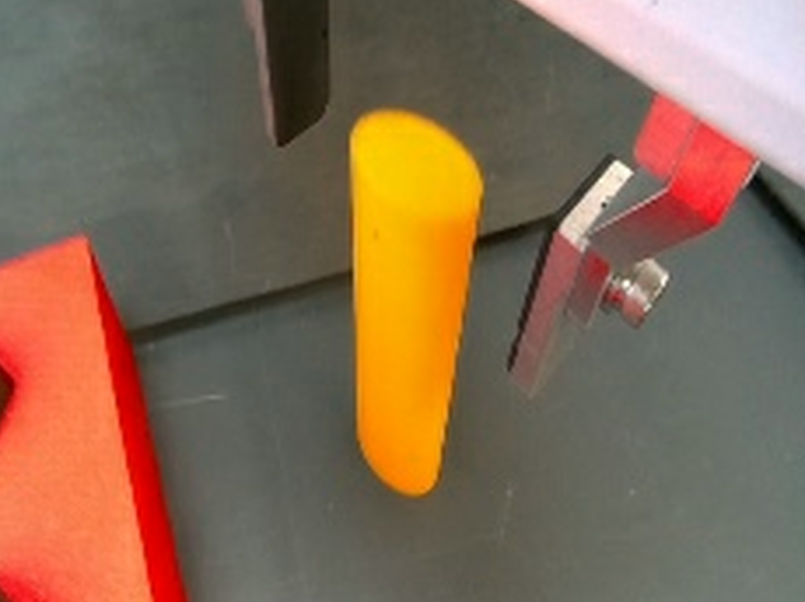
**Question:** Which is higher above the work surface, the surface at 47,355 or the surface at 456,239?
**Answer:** The surface at 456,239.

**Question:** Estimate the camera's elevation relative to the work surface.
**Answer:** 17.9 centimetres.

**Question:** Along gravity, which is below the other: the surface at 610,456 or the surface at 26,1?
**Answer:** The surface at 610,456.

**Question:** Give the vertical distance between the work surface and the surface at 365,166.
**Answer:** 10.0 centimetres.

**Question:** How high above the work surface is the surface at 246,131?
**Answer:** 4.7 centimetres.

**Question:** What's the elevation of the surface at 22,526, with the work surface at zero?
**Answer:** 5.0 centimetres.

